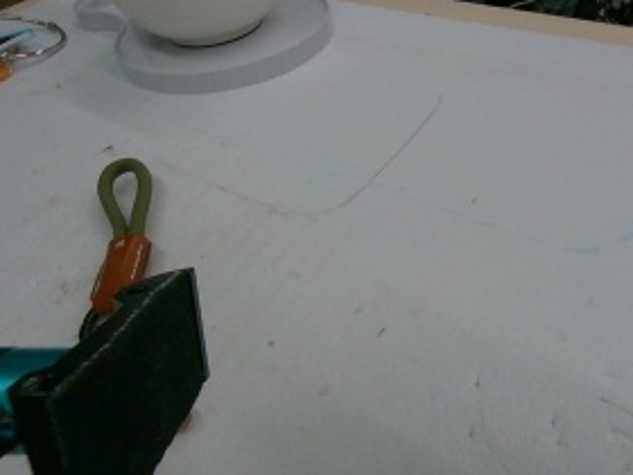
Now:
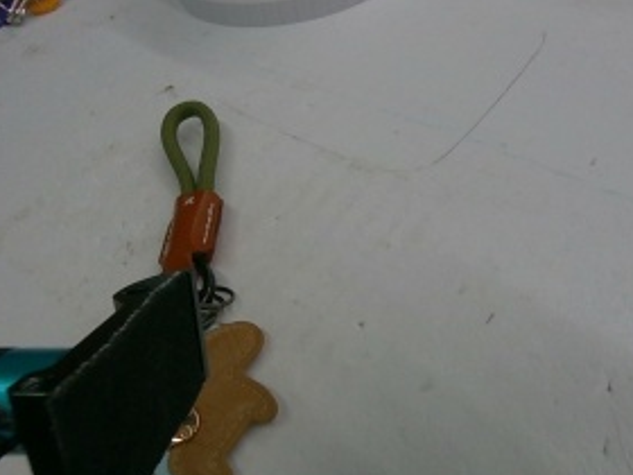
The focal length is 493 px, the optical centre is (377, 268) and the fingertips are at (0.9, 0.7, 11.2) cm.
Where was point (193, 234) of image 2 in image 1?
[122, 272]
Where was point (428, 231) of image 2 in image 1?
[333, 263]
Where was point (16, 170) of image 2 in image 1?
out of view
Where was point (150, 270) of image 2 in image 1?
[81, 306]
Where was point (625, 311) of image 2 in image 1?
[492, 319]
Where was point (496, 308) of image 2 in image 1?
[386, 324]
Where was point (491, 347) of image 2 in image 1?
[381, 356]
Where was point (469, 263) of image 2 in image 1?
[365, 287]
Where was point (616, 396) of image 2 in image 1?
[482, 390]
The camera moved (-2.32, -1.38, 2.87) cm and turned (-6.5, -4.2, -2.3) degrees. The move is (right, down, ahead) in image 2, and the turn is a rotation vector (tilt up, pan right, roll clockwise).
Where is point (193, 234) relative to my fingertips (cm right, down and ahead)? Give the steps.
Match in image 1: (122, 272)
Lens distortion: small
Corrected for the turn = (122, 272) rotated by (6.5, 4.2, 2.3) degrees = (166, 207)
Shift in x = 166 - 193 = -27 px
Pixels from centre = 166 - 377 = -211 px
Depth = (focal length · move right - pixels from centre · move ahead) / shift = (493 · (-2.32) - (-211) · 2.87) / (-27) = (-1143.76 - (-605.57)) / (-27) = -538.19 / (-27) = 19.9 cm
Right of the camera = (x - centre x) · depth / focal length = (193 - 377) · 19.9 / 493 = -7.4 cm
Down from the camera = (y - centre y) · depth / focal length = (234 - 268) · 19.9 / 493 = -1.4 cm
From the fingertips = (right, down, depth) - fingertips = (-7.4, -1.4, 19.9) - (0.9, 0.7, 11.2) = (-8.3, -2.1, 8.7) cm
Is that point where the fingertips would close? no
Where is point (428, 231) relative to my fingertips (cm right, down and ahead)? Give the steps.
Match in image 1: (333, 263)
Lens distortion: small
Corrected for the turn = (333, 263) rotated by (6.5, 4.2, 2.3) degrees = (370, 206)
Shift in x = 370 - 428 = -58 px
Pixels from centre = 370 - 377 = -7 px
Depth = (focal length · move right - pixels from centre · move ahead) / shift = (493 · (-2.32) - (-7) · 2.87) / (-58) = (-1143.76 - (-20.09)) / (-58) = -1123.67 / (-58) = 19.4 cm
Right of the camera = (x - centre x) · depth / focal length = (428 - 377) · 19.4 / 493 = 2.0 cm
Down from the camera = (y - centre y) · depth / focal length = (231 - 268) · 19.4 / 493 = -1.5 cm
From the fingertips = (right, down, depth) - fingertips = (2.0, -1.5, 19.4) - (0.9, 0.7, 11.2) = (1.1, -2.2, 8.2) cm
Is that point where the fingertips would close? no
